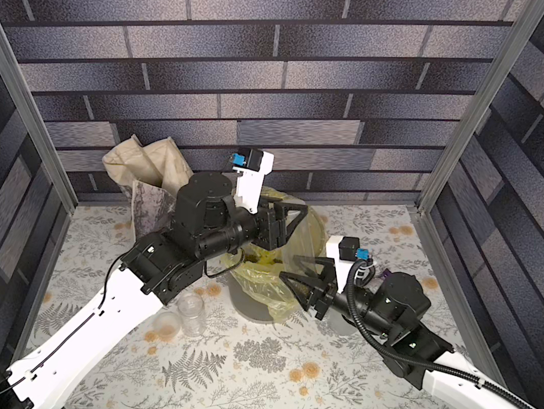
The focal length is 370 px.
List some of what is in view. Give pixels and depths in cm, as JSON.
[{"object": "small clear bean jar", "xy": [194, 322], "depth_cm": 93.9}]
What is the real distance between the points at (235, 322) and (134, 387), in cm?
28.9
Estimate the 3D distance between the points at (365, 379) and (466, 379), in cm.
39.0
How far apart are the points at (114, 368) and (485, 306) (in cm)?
96.9
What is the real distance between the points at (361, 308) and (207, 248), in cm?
29.0
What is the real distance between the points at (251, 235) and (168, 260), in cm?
14.3
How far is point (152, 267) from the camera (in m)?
0.455
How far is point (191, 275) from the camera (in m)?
0.474
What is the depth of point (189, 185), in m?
0.455
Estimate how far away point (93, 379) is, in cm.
87.4
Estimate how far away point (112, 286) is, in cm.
45.0
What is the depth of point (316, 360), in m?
0.903
